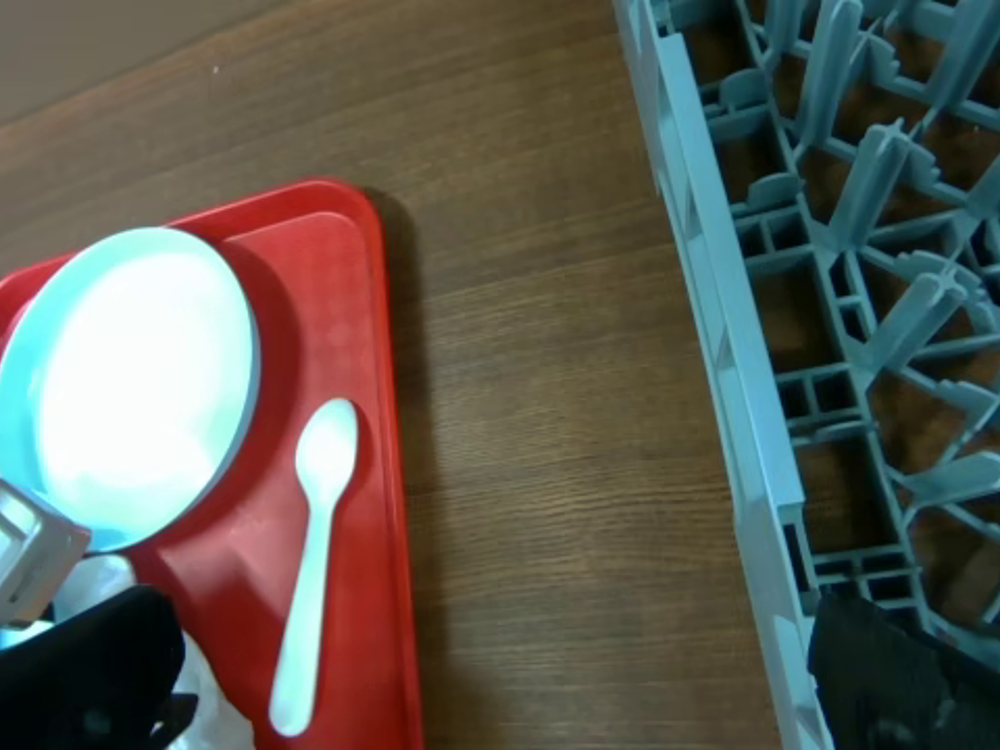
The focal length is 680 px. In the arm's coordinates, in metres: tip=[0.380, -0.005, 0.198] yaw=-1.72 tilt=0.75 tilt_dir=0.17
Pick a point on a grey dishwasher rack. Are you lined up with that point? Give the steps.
Grey dishwasher rack: pixel (915, 251)
Where the gripper would land if lowered vertically: (628, 581)
Gap right in the image: about 0.117 m
Gap up in the image: about 0.122 m
Image right, in the arm's axes = (cos(yaw), sin(yaw)) = (cos(-1.72), sin(-1.72)) = (-0.149, -0.989)
Image up, in the arm's axes = (-sin(yaw), cos(yaw)) = (0.989, -0.149)
Move = gap right * image right + gap up * image up = 0.117 * (-0.149, -0.989) + 0.122 * (0.989, -0.149) = (0.103, -0.134) m
New position = tip + move = (0.380, -0.005) + (0.103, -0.134) = (0.483, -0.139) m
Length of the move = sqrt(0.103^2 + (-0.134)^2) = 0.169 m
Lined up (within 0.02 m)? 0.169 >= 0.02, so no
